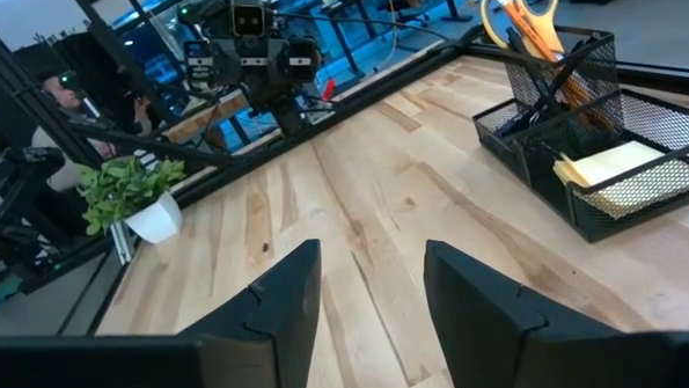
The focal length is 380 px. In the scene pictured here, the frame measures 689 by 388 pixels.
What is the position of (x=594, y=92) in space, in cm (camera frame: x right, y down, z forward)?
(23.2, -9.5, 34.8)

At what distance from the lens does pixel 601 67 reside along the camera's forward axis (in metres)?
0.342

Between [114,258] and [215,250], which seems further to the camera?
[114,258]

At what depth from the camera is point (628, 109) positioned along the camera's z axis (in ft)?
1.261

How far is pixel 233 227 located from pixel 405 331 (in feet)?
1.206

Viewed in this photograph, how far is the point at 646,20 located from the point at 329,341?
273.3 centimetres

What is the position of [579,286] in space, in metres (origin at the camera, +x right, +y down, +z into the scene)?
(0.160, 0.063, 0.255)

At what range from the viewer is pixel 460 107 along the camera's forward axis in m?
0.569

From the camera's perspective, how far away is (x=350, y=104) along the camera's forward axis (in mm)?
748

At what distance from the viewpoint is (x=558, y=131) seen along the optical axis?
1.166 feet

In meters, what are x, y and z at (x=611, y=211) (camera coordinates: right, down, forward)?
(0.202, 0.013, 0.282)

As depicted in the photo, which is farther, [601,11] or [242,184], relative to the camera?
[601,11]

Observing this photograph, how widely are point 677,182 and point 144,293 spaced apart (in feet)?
2.012

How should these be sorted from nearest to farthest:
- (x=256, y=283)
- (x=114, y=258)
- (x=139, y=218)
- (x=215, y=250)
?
(x=256, y=283), (x=215, y=250), (x=139, y=218), (x=114, y=258)

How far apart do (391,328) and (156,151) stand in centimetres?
55.6

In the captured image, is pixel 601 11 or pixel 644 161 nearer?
pixel 644 161

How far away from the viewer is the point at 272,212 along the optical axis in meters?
0.559

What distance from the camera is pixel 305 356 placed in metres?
0.083

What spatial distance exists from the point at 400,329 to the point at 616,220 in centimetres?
18.3

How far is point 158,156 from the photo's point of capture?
2.197 ft

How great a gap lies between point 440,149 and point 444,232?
16.4 cm

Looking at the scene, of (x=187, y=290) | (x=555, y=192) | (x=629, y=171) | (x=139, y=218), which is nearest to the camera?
(x=629, y=171)

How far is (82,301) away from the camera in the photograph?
0.616 metres
